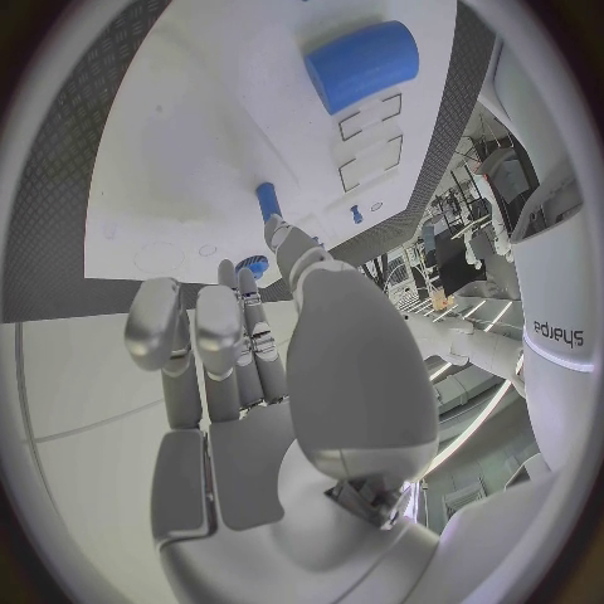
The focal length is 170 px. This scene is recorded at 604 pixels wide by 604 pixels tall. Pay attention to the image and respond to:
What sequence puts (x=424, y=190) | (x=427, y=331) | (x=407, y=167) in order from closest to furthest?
(x=407, y=167) → (x=424, y=190) → (x=427, y=331)

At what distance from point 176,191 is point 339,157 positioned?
150 mm

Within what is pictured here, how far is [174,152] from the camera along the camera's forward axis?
0.268 ft

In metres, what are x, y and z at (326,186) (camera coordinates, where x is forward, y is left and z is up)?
(0.176, -0.035, 0.105)

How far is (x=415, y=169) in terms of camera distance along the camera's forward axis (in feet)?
0.596

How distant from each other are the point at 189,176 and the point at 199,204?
3.0 cm

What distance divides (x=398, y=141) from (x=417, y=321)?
0.343 m

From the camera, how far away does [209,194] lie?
0.130m

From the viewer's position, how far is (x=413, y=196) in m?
0.261

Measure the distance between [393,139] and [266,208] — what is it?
141 mm

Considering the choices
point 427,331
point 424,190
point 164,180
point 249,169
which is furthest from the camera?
point 427,331

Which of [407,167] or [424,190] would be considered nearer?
[407,167]

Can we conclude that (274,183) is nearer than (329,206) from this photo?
Yes

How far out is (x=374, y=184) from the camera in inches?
7.46

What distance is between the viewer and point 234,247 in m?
0.228

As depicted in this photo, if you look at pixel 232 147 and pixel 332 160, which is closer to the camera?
pixel 232 147

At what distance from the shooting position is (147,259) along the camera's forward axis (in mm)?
158

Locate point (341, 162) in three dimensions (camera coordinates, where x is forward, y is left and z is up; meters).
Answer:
(0.147, -0.047, 0.112)

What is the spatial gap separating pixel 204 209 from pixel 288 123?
0.329ft

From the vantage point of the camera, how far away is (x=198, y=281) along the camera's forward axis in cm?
27.1

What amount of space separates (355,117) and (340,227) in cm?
18.8

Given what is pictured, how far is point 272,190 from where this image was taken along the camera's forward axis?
13.7 cm

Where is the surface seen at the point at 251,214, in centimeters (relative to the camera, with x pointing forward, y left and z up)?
(18.0, 5.1, 7.9)
